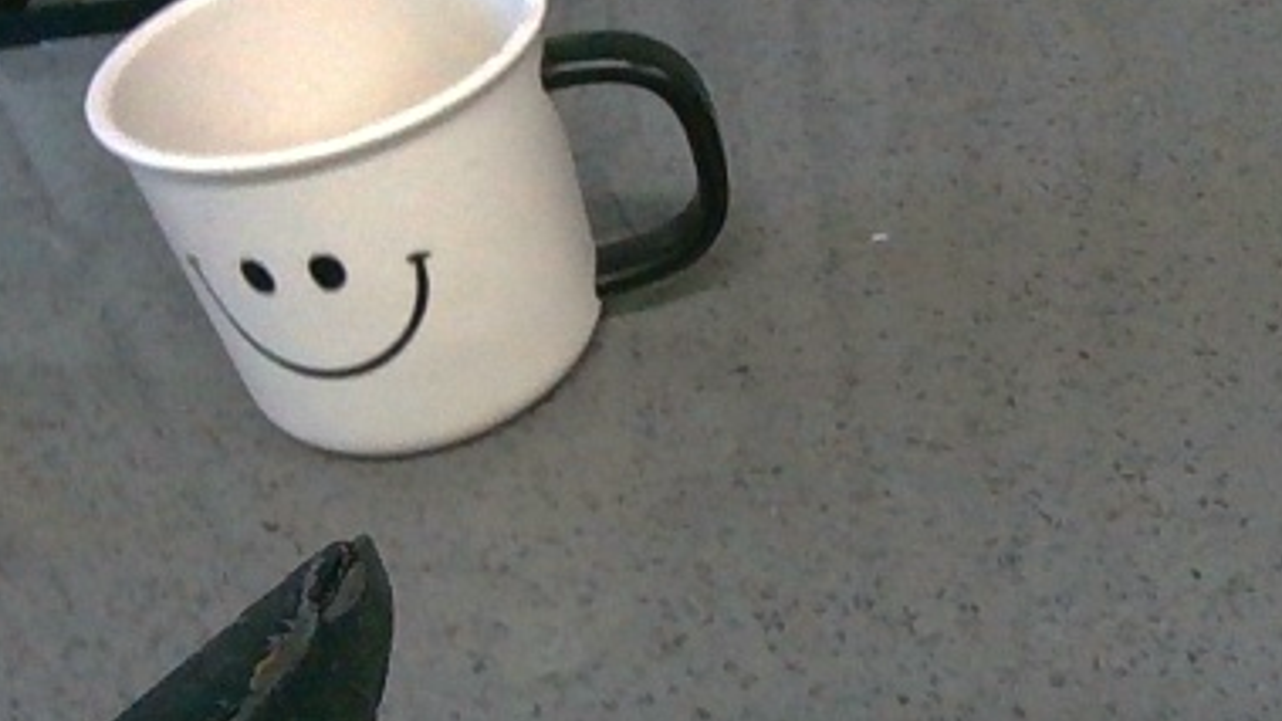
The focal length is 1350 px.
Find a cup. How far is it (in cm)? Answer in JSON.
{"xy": [350, 177], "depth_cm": 25.0}
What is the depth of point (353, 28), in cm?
31.9
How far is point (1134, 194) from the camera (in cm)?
34.7
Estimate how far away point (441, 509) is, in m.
0.289
